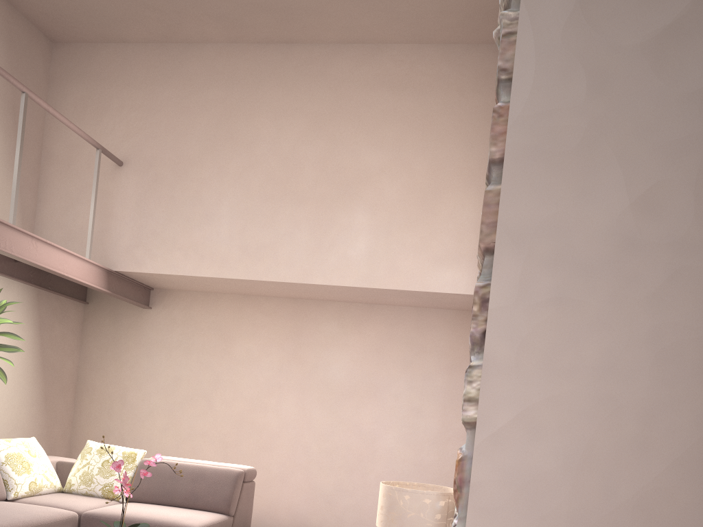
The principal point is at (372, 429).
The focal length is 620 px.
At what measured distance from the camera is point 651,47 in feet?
1.64

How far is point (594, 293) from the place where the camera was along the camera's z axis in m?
0.50

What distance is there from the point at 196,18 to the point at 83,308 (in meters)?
2.88

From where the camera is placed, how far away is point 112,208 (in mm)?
5537

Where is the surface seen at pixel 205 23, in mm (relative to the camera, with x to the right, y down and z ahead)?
(-1376, -3348, 5128)

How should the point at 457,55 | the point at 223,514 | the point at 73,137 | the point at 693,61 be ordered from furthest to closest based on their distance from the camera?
the point at 73,137 > the point at 457,55 > the point at 223,514 > the point at 693,61

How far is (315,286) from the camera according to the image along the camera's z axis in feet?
17.5

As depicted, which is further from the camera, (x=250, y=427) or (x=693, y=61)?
(x=250, y=427)

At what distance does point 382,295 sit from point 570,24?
16.3 feet

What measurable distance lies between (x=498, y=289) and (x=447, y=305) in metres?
5.16

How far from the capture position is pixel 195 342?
6124 mm

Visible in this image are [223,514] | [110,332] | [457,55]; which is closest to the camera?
[223,514]

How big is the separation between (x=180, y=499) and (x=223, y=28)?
3911mm

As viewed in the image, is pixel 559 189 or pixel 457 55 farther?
pixel 457 55

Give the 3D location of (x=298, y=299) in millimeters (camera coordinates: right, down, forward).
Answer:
(-705, -1247, 5959)

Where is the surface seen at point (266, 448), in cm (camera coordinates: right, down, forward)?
(-102, 18, 600)

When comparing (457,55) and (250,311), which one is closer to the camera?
(457,55)

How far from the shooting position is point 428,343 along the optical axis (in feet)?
18.9

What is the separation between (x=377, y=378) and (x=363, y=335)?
432mm

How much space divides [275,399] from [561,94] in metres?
5.58

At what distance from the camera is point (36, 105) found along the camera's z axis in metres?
5.53

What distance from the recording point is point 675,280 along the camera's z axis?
495 millimetres

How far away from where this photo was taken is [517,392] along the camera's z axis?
0.51 m
